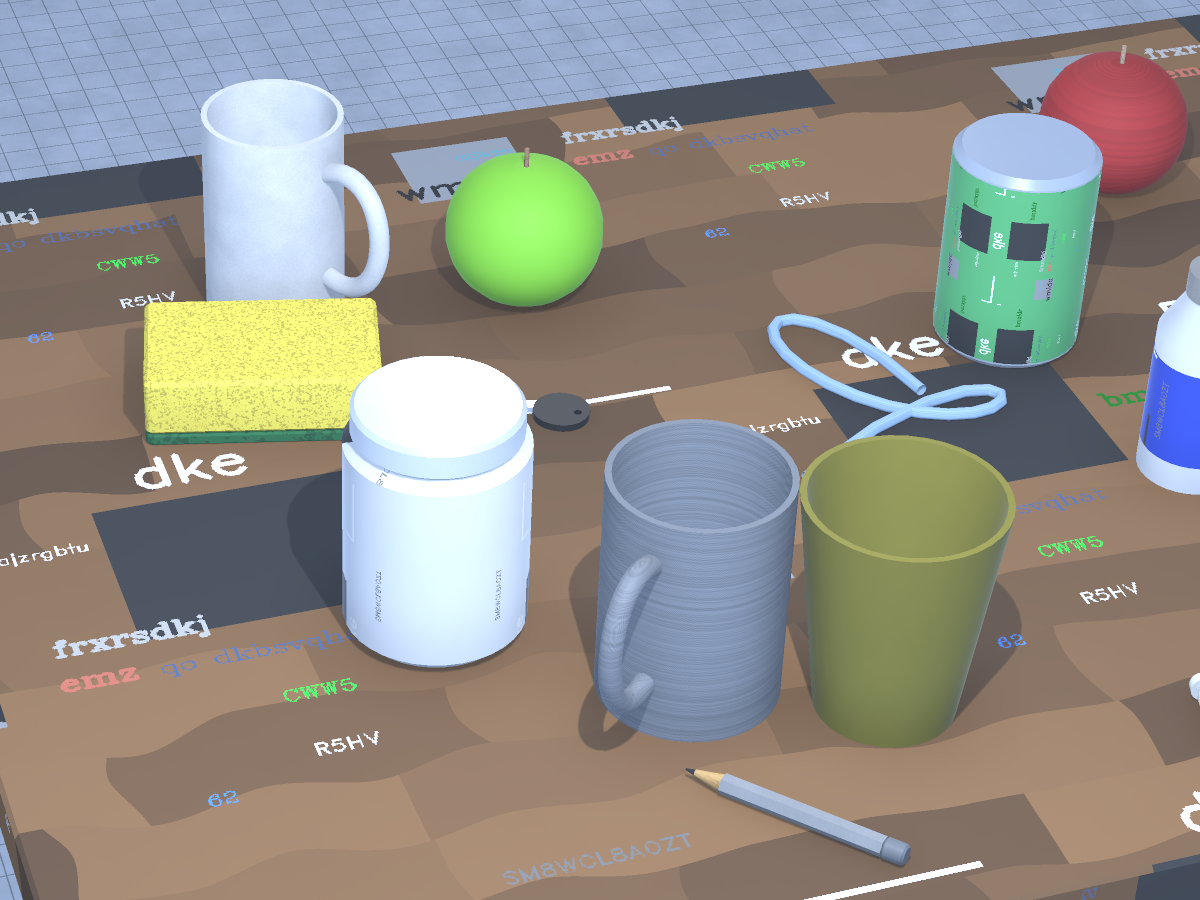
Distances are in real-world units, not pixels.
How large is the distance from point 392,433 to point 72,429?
0.26m

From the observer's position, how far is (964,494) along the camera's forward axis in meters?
1.43

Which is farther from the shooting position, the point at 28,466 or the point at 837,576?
the point at 28,466

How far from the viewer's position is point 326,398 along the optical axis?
1.59 meters

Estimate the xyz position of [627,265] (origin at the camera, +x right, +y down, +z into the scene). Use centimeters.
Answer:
(1.4, -9.7, 174.2)

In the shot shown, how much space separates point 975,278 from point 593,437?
20.9 centimetres

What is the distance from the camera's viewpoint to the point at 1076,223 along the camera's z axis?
163.3cm

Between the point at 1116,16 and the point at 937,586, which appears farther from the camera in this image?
the point at 1116,16

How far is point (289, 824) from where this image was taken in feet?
4.51

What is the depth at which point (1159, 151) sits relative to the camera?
5.851 ft

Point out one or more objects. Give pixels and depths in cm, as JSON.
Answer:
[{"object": "cup", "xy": [896, 607], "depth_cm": 137.5}, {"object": "sponge", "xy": [255, 368], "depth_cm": 158.6}]

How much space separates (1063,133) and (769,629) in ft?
1.22

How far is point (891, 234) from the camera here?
177.8 cm

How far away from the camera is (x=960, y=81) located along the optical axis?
1.92m

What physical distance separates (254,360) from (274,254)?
7.7 centimetres

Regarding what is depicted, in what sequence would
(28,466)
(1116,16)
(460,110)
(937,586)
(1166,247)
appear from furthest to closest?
(1116,16), (460,110), (1166,247), (28,466), (937,586)

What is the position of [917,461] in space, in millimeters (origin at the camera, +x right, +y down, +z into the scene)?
(137, 5, 1432)

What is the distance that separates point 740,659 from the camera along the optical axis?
1409mm
